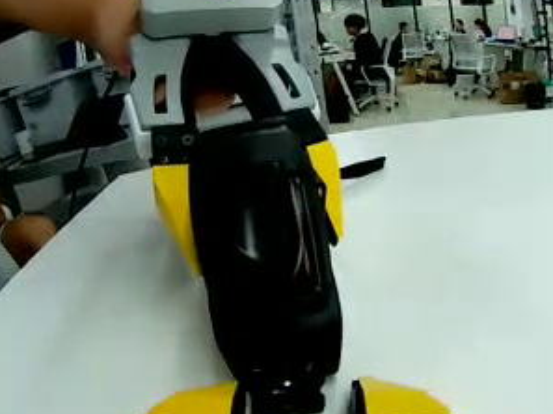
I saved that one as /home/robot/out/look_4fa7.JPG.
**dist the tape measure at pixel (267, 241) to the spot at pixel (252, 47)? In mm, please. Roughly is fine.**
roughly 126 mm

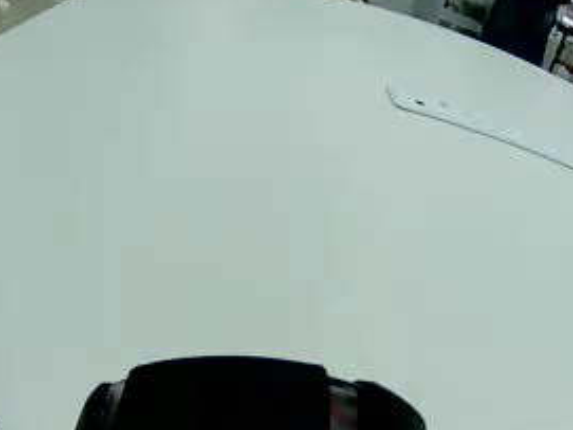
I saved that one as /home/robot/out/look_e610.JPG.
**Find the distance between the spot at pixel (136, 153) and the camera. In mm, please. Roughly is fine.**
roughly 258 mm

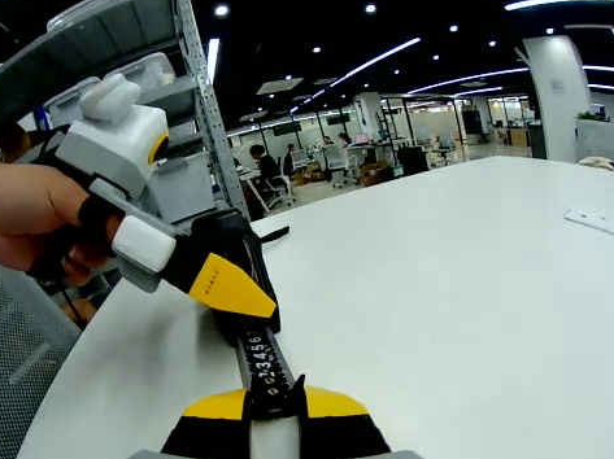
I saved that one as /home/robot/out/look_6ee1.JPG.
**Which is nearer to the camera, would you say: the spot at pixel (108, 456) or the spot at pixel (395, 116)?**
the spot at pixel (108, 456)

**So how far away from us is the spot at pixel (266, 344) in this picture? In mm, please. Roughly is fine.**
roughly 149 mm

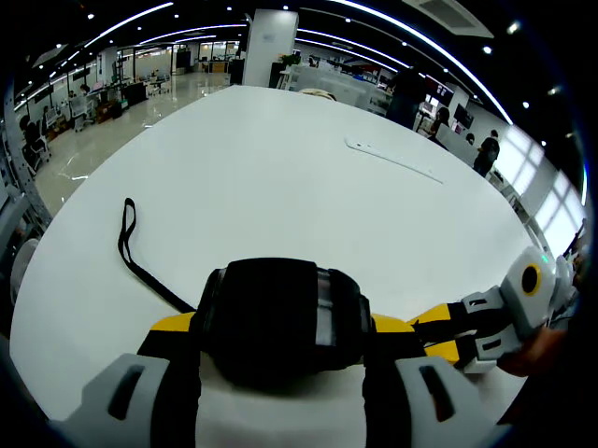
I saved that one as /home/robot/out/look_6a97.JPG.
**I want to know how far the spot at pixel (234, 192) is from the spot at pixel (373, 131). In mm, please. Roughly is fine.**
roughly 524 mm

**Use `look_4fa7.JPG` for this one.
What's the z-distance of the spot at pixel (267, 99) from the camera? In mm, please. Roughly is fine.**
roughly 200 mm

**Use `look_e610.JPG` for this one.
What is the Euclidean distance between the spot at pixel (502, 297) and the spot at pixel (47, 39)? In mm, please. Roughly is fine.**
roughly 485 mm

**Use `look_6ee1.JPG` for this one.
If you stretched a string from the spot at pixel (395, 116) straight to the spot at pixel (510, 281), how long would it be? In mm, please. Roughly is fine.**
roughly 6150 mm

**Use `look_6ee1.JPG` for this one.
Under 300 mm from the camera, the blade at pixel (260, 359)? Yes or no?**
yes

